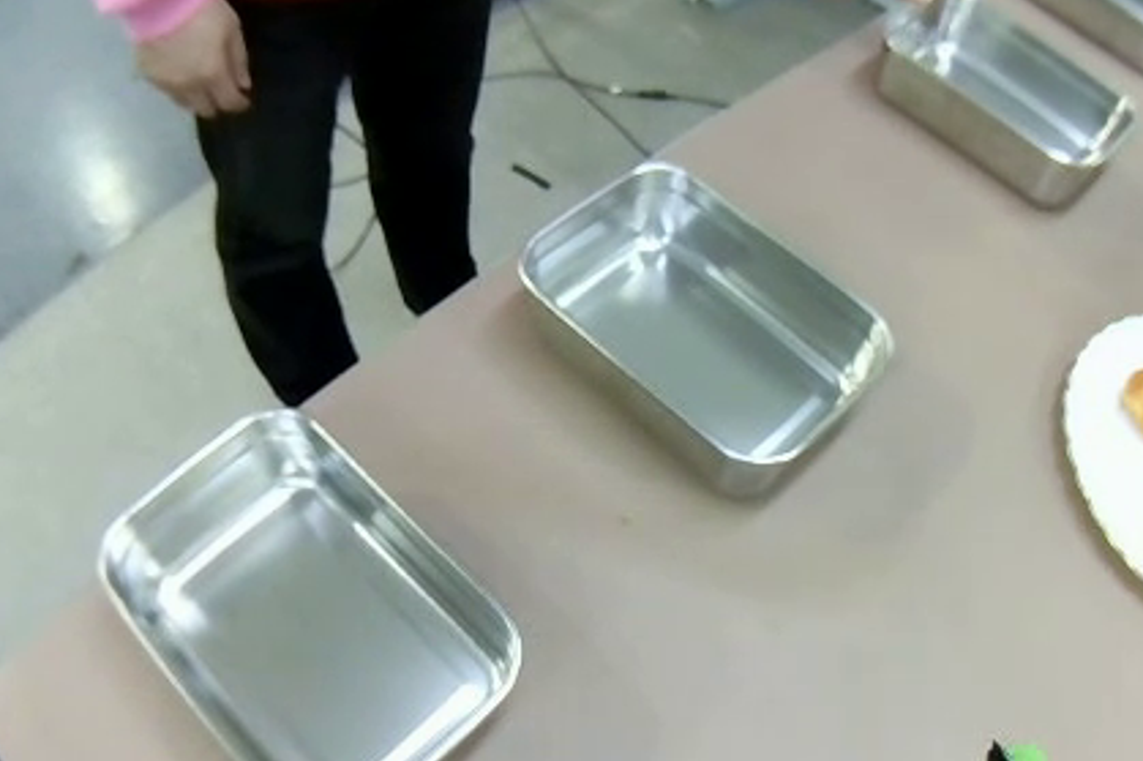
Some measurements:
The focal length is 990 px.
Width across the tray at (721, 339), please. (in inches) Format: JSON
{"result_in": 7.2}
